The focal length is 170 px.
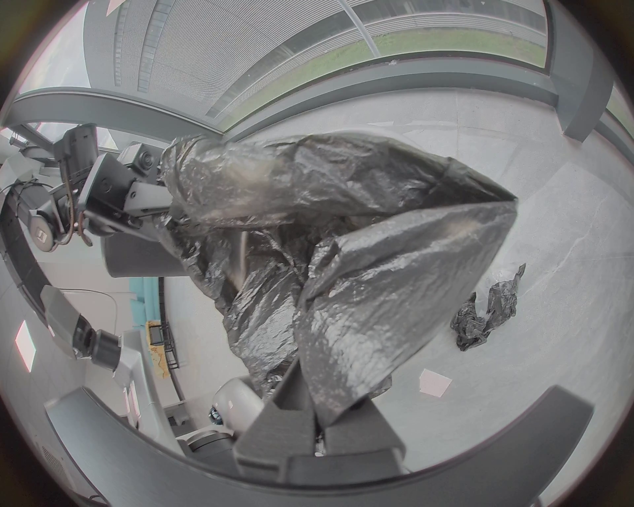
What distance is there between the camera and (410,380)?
0.269 metres

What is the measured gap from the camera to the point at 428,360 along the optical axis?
25.5 centimetres

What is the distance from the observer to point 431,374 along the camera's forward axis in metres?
0.247

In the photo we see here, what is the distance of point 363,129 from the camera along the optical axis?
1.156ft

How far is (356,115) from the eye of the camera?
0.361m

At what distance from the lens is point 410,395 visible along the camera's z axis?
26.3 centimetres

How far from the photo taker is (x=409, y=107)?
11.00 inches

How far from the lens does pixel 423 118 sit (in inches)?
10.40

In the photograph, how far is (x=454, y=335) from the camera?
234 mm
